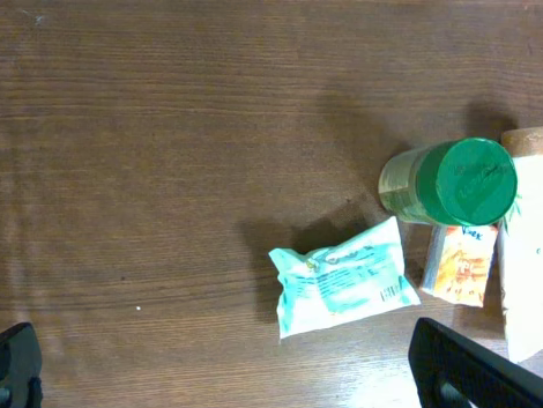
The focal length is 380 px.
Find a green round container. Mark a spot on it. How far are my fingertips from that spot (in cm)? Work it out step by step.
Where the fingertips would meet: pixel (223, 341), depth ≈ 9.5 cm
Green round container: pixel (448, 180), depth ≈ 27.0 cm
Ahead = object depth - fingertip depth = 27.0 - 9.5 = 17.5 cm
Right of the fingertips ≈ 16.1 cm
Down from the fingertips ≈ -5.4 cm
Total distance = √(ahead² + right² + down²) = √(17.5² + 16.1² + (-5.4)²) = 24.4 cm
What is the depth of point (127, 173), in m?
0.323
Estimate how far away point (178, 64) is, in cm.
32.9
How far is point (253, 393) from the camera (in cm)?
33.8
